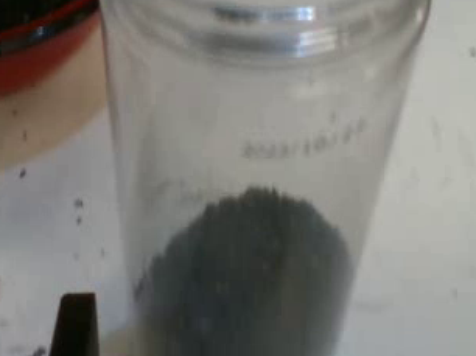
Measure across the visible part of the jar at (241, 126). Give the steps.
Real size ≈ 5.9 cm
Edge pixels: (110, 112), (390, 143)
Size in the image = √((390 - 110)² + (143 - 112)²) = 282 px
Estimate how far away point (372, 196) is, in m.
0.21
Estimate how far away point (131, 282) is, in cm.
25.6
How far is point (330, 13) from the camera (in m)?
0.16
